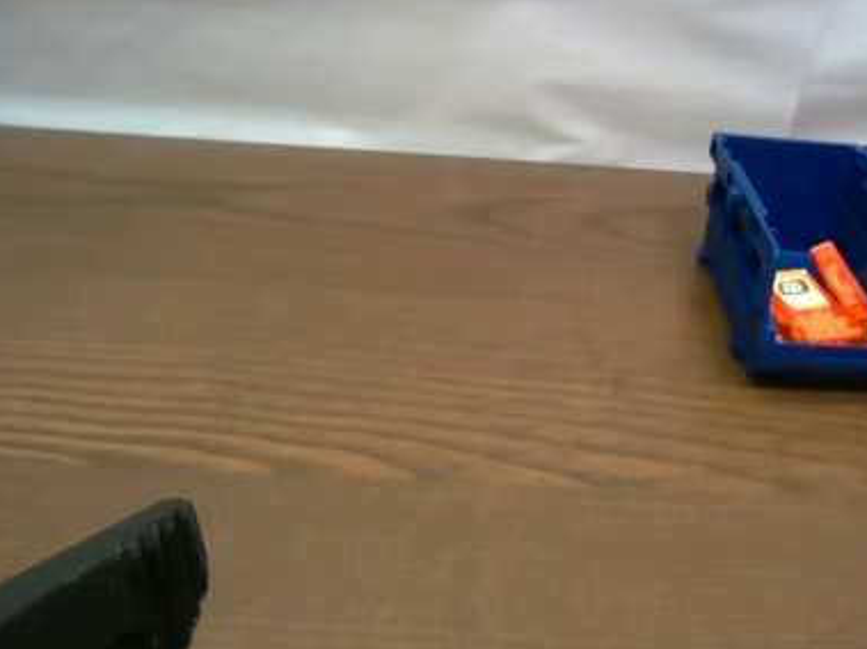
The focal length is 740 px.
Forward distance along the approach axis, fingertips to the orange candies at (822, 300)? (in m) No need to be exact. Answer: 0.30
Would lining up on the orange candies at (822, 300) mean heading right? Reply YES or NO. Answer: YES
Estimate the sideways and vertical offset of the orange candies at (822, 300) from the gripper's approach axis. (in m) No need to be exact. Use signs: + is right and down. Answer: [0.13, 0.12]
